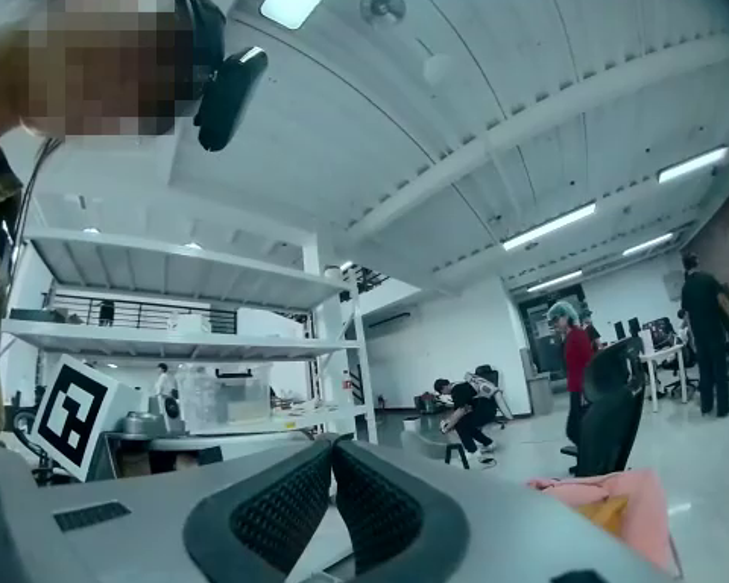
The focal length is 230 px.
Question: Can you measure the surface at (x=520, y=454) to the surface at (x=398, y=371)?
a) 3.31 meters b) 15.65 meters c) 7.19 meters d) 34.04 meters
Answer: a

Question: Of the surface at (x=520, y=454) and the surface at (x=281, y=146), is the latter farther from the camera?
a) Yes b) No
Answer: b

Question: Is the surface at (x=216, y=261) or the surface at (x=491, y=375) the nearer one?
a) the surface at (x=491, y=375) b) the surface at (x=216, y=261)
Answer: b

